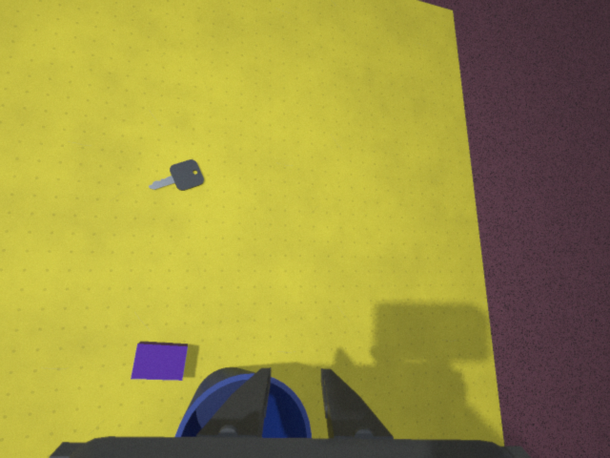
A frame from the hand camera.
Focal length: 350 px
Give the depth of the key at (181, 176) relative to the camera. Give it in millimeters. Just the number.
300
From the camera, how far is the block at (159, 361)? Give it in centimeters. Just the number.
25.3
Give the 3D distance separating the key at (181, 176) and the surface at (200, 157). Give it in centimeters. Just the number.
2.5
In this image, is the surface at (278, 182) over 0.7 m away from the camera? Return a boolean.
false
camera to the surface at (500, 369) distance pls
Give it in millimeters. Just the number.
1184
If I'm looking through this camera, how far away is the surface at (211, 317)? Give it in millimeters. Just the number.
288
